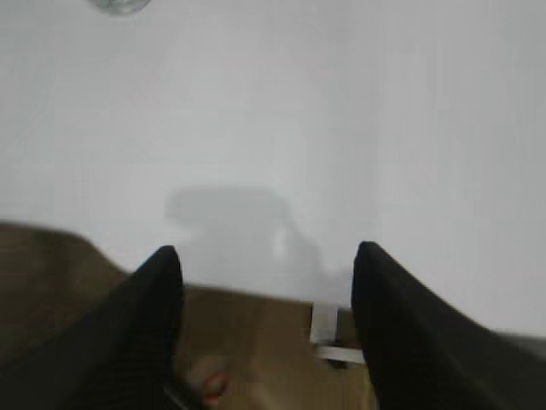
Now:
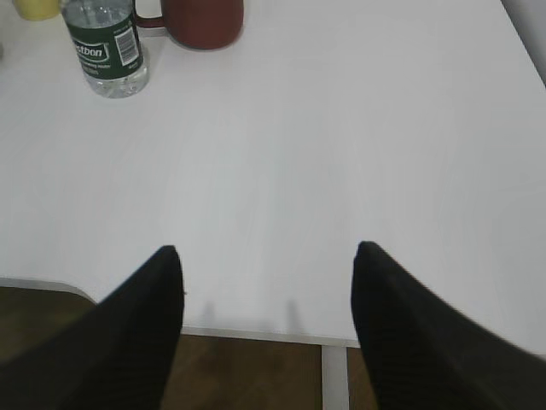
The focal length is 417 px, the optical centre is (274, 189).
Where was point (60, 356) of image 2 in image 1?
on the gripper
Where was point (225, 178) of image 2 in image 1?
[232, 124]
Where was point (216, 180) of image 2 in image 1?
[222, 125]
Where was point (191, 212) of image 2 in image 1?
[195, 160]
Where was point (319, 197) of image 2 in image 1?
[329, 153]
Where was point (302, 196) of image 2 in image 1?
[311, 149]
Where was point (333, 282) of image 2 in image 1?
[333, 246]
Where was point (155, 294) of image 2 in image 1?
on the gripper
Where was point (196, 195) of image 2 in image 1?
[201, 140]
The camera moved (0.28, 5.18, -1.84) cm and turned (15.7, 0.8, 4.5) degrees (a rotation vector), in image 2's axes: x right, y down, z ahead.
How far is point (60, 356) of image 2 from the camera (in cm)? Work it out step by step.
Match in image 1: it moves with the camera, so can't triangulate
Depth by eye ≈ 6.9 cm
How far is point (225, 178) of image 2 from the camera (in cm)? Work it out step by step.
Match in image 1: (232, 124)
Lens distortion: small
With the camera's turn undone = (232, 124) rotated by (-15.7, -0.8, -4.5) degrees = (226, 243)
Disparity in y = 243 - 178 = 65 px
Pixels from centre = 243 - 189 = 54 px
Depth = (focal length * move down - pixels from centre * move ahead) / disparity = (417 * 5.18 - 54 * (-1.84)) / 65 = (2160.06 - (-99.36)) / 65 = 2259.42 / 65 = 34.8 cm
